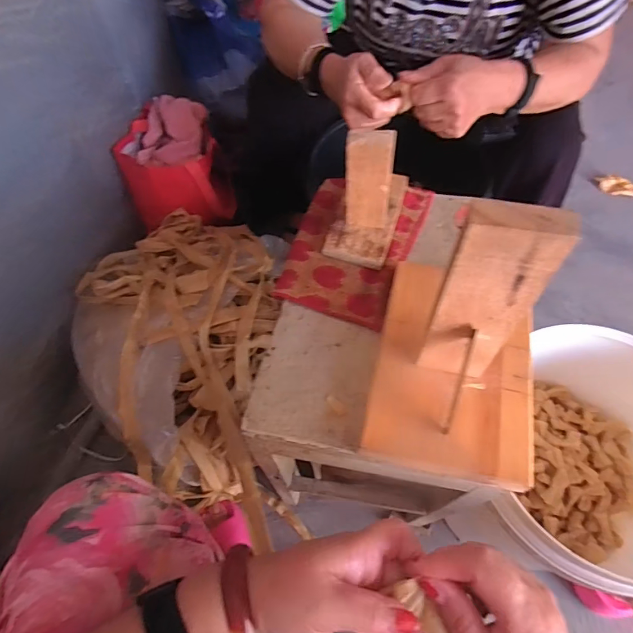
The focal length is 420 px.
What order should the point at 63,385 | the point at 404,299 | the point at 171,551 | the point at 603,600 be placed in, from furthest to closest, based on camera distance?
the point at 63,385, the point at 603,600, the point at 404,299, the point at 171,551

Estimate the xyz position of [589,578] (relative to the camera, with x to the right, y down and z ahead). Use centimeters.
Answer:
(27.7, 26.6, 42.6)

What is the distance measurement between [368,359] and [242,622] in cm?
24.2

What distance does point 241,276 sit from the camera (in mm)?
686

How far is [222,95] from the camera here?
101.7 centimetres

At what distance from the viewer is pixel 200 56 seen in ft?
3.38

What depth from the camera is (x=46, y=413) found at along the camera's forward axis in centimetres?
80.6

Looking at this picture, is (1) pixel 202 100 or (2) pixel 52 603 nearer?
(2) pixel 52 603

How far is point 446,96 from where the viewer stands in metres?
0.47

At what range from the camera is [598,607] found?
2.136 ft

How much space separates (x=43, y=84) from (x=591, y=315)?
1105 millimetres

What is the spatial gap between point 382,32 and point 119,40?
1.645 ft

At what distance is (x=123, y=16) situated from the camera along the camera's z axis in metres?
0.80

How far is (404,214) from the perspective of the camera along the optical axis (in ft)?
1.73

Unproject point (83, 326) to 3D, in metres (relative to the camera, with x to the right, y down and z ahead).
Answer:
(-0.407, 0.017, 0.736)

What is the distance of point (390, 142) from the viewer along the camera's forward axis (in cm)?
40.2

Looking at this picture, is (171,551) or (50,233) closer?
(171,551)

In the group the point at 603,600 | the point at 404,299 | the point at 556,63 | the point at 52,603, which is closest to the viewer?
the point at 52,603

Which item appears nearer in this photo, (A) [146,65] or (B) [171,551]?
(B) [171,551]

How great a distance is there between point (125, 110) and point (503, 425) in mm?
878

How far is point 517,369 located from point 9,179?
2.394ft

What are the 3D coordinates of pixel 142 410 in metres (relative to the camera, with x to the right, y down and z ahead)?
(-0.242, 0.131, 0.585)

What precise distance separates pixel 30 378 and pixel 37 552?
559 mm
